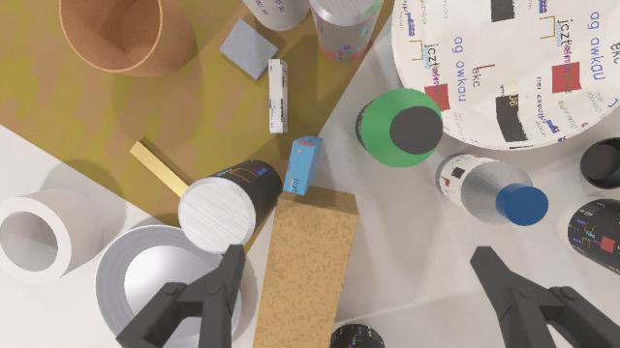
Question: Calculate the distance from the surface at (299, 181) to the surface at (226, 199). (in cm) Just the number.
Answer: 6

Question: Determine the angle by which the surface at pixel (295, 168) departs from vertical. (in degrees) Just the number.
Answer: 90

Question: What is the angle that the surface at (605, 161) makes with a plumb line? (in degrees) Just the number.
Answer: 90

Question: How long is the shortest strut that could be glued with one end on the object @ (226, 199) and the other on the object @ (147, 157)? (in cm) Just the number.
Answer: 4

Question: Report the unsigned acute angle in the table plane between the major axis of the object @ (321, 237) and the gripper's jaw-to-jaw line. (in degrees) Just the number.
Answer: 80

